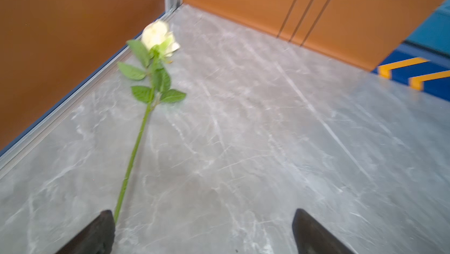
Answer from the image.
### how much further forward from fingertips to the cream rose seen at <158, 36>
13.1 in

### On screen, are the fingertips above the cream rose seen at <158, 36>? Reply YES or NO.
NO

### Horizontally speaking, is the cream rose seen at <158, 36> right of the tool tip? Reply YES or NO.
NO

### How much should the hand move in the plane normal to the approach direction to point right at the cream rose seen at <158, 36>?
3.5 in to the left and 2.3 in up

